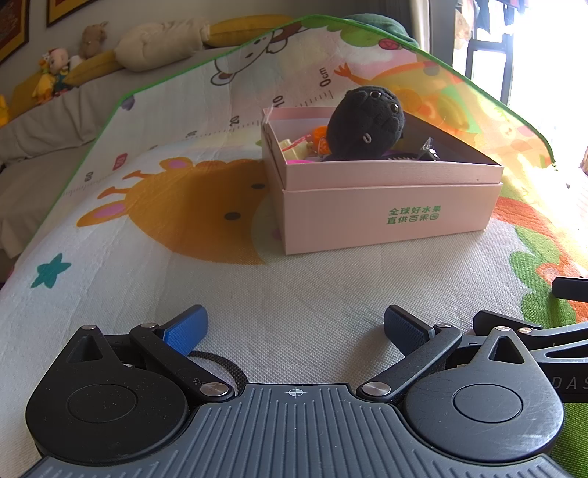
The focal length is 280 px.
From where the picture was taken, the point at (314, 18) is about 490 mm away.
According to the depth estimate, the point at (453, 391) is 54 mm from the camera.
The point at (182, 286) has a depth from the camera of 174 mm.
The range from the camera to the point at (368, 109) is 227 mm.
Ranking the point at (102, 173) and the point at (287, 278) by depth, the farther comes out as the point at (102, 173).
